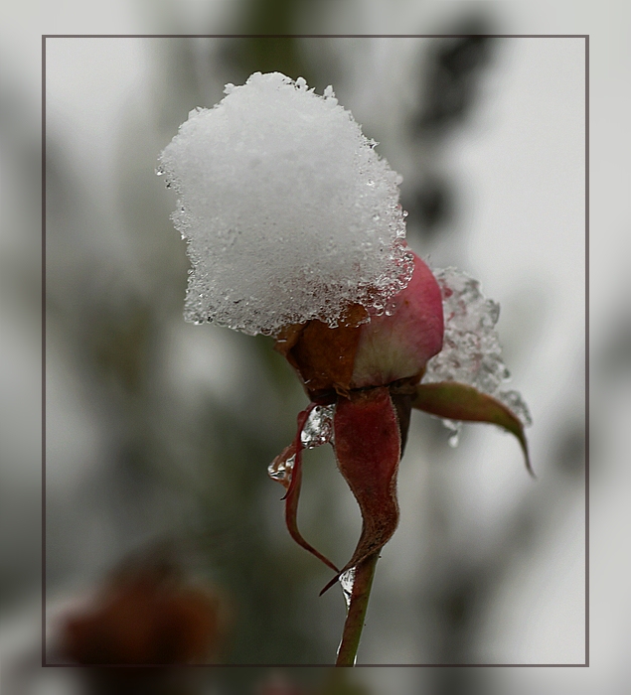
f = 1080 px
- Kindly provide the distance between the green stem located at (357, 611) and the green sepal located at (469, 408). No need to be exact. Say it as you would aloud.
- Three centimetres
- Give the 3D distance separating pixel (347, 309) and the curled sepal located at (370, 466). No need to be exact. Say it as you would aloud.
- Two centimetres
- How far is pixel (260, 312) from me, looking through this camera? No need to be exact. Say it as you would aloud.
- Twelve centimetres
- Could you estimate how far the curled sepal located at (370, 466) is from the camera? No need to be exact. Say it as you would aloud.
- Twelve centimetres
